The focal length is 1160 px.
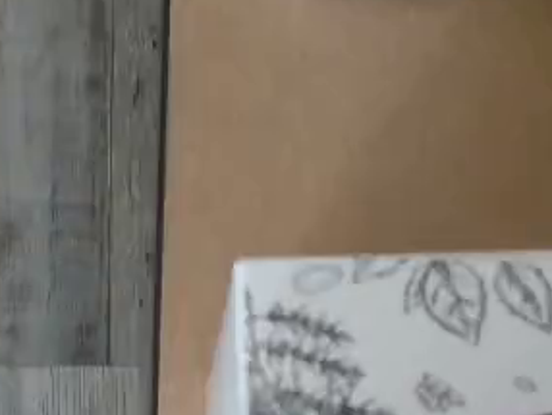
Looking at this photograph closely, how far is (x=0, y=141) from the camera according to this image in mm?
388

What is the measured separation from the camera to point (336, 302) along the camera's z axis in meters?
0.126

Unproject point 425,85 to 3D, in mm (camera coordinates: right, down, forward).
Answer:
(41, -33, 326)

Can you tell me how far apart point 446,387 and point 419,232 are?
0.641ft

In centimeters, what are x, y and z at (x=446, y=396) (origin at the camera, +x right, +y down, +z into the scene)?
(1.8, 2.0, 12.3)

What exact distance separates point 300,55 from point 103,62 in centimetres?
9.7

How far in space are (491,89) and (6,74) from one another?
0.537ft

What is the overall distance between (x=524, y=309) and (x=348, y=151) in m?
0.196

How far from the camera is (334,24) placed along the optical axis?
328 millimetres

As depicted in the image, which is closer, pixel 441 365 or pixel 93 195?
pixel 441 365

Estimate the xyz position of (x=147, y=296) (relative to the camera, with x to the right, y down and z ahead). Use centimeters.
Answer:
(-4.2, 2.9, 38.1)

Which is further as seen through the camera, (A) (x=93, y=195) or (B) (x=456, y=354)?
(A) (x=93, y=195)

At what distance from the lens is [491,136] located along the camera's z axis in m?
0.325

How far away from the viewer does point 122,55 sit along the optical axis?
0.398 meters

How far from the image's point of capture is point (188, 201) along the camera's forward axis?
1.033ft

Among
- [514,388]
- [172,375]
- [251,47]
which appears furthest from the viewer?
[251,47]

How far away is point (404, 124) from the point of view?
323 millimetres

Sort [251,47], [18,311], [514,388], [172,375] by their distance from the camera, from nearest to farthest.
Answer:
[514,388], [172,375], [251,47], [18,311]

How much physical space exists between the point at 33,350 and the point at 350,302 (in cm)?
26.5

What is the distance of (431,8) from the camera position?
13.03 inches

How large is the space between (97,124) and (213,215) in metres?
0.094

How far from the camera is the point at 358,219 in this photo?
0.317m

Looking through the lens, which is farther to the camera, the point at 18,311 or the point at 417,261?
the point at 18,311
